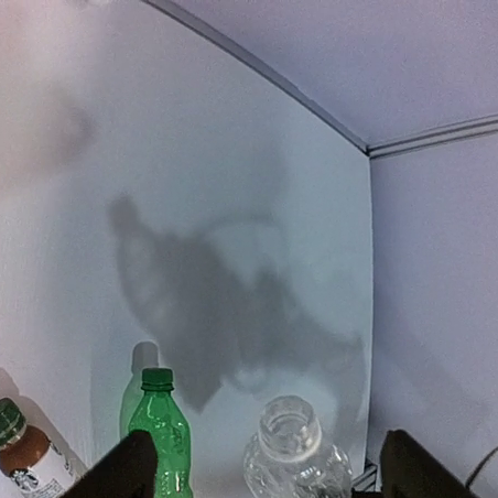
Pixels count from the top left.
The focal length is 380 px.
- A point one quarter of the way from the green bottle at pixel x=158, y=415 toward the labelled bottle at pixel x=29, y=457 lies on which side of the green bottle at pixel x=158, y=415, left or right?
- left
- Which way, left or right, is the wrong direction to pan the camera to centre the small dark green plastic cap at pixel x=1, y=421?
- right
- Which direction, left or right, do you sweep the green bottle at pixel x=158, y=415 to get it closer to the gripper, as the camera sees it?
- right
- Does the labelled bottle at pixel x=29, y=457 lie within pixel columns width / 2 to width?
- no
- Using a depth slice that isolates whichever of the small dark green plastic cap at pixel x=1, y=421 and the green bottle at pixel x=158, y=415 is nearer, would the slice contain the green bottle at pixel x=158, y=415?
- no
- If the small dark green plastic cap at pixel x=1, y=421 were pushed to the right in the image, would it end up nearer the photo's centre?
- yes
